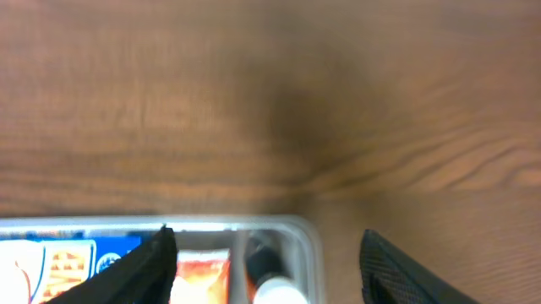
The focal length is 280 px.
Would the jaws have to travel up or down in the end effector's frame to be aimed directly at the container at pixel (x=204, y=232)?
To aim directly at the container at pixel (x=204, y=232), the end effector must shift, in its own frame, down.
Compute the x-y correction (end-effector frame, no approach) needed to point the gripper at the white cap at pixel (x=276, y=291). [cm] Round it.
Just 0 centimeters to the right and 6 centimeters down.
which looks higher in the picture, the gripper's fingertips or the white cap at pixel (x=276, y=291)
The gripper's fingertips are higher in the picture.
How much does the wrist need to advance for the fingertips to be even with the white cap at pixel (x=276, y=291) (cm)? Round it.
3 centimeters.
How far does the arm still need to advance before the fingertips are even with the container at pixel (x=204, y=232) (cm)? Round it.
I'd say 13 centimeters.
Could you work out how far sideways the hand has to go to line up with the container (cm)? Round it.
6 centimeters to the left.
